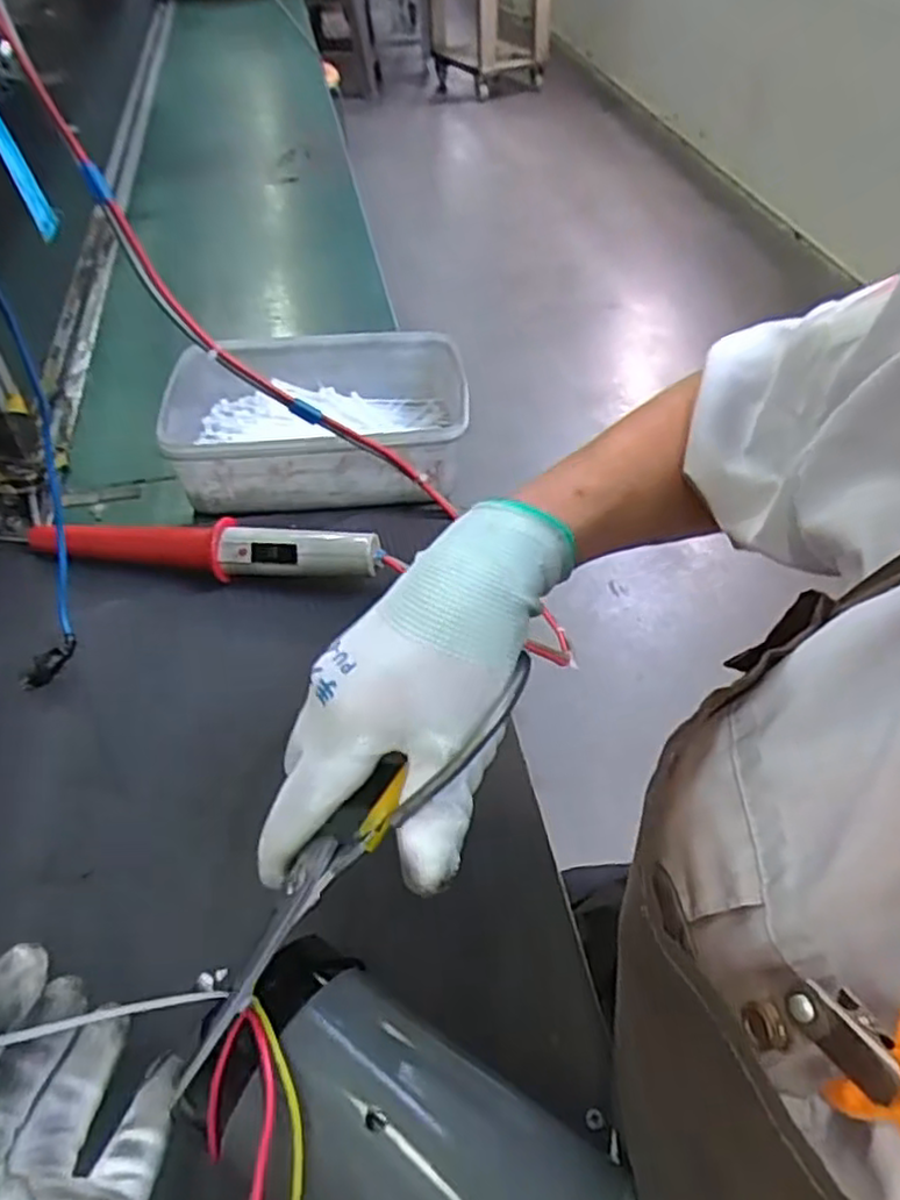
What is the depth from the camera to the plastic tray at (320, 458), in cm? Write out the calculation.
Edge pixels: (156, 433), (470, 413)
Actual size parallel to the image plane ~ 24.5 cm
Apparent size = sqrt((470 - 156)**2 + (433 - 413)**2) = 315 px
Focal length ~ 800 px
Distance from the camera = focal length * actual size / apparent size = 800 * 24.5 / 315 = 62.2 cm
